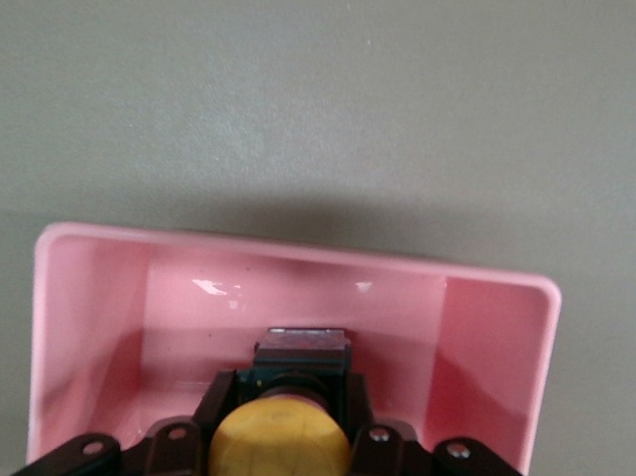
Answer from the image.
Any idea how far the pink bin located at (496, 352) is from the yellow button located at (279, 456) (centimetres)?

Measured point to point, the pink bin located at (496, 352) and the yellow button located at (279, 456) are 8.6 cm apart.

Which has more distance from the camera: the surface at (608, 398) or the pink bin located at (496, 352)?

Measured from the camera, the farther of the pink bin located at (496, 352) and the surface at (608, 398) is the surface at (608, 398).

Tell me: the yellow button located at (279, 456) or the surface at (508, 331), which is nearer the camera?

Checking the yellow button located at (279, 456) against the surface at (508, 331), the one with less depth is the yellow button located at (279, 456).

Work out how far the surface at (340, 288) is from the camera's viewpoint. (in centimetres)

The distance from the camera to the surface at (340, 288) is 19.7 cm.

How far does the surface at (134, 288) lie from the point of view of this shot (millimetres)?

In camera coordinates, the surface at (134, 288) has a depth of 176 mm.

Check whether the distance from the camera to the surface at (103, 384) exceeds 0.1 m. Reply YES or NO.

YES

